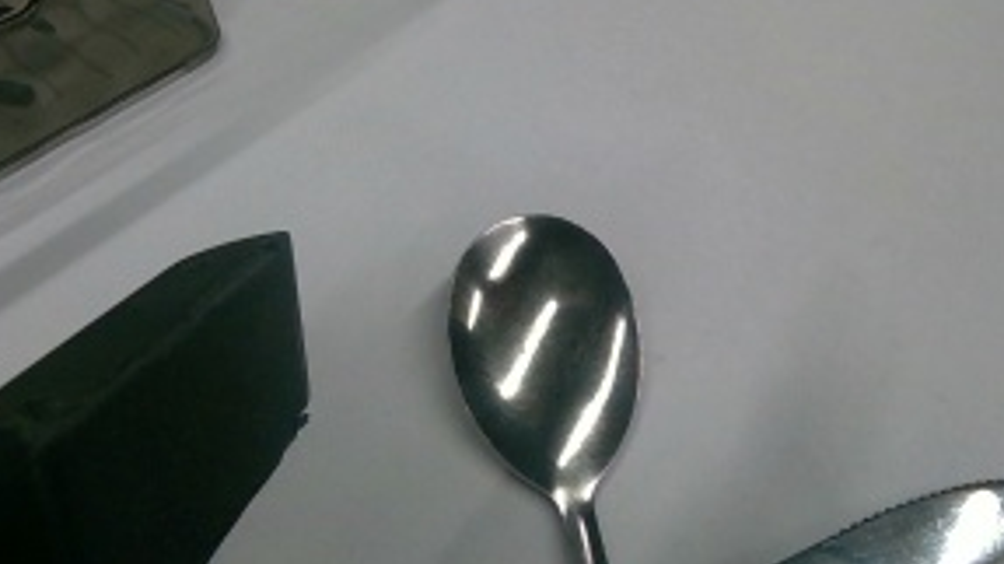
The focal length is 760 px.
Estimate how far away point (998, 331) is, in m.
0.163
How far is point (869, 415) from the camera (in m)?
0.146
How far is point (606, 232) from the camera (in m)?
0.169
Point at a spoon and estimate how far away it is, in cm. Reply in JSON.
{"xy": [543, 331], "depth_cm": 14.0}
